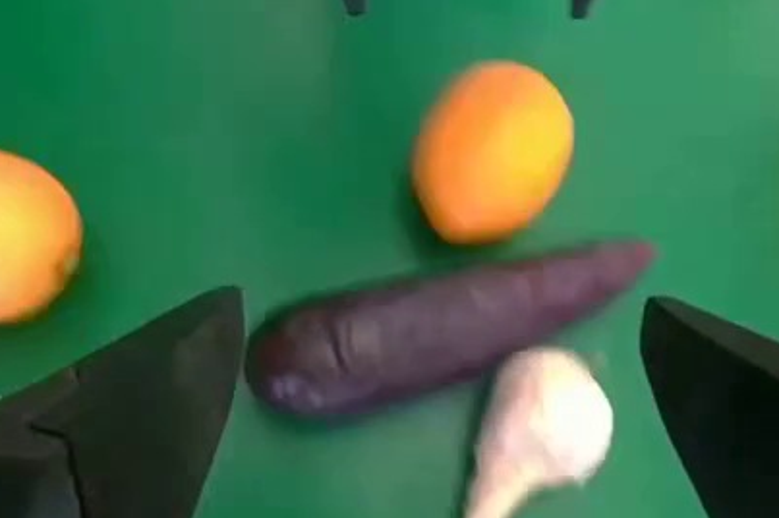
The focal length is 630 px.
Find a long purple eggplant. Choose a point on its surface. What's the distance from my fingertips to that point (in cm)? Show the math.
Where the fingertips would meet: at (450, 312), depth ≈ 10.9 cm
Long purple eggplant: at (370, 346), depth ≈ 19.3 cm
Ahead = object depth - fingertip depth = 19.3 - 10.9 = 8.4 cm
Right of the fingertips ≈ -1.7 cm
Down from the fingertips ≈ 2.5 cm
Total distance = sqrt(ahead^2 + right^2 + down^2) = sqrt(8.4^2 + (-1.7)^2 + 2.5^2) = 8.9 cm
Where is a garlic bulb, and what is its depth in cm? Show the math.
Position in the image: (546, 435)
Edges: (478, 441), (593, 472)
Size in pixels = sqrt((593 - 478)^2 + (472 - 441)^2) = 119 px
Physical size ≈ 3.7 cm
Depth = focal length * physical size / size in pixels = 630 * 3.7 / 119 = 19.6 cm
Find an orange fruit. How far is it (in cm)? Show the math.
Position in the image: (493, 147)
Edges: (427, 217), (555, 88)
Size in pixels = sqrt((555 - 427)^2 + (217 - 88)^2) = 182 px
Physical size ≈ 7.0 cm
Depth = focal length * physical size / size in pixels = 630 * 7.0 / 182 = 24.2 cm
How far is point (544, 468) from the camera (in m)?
0.20
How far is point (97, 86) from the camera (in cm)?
27.3
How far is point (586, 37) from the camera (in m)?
0.32
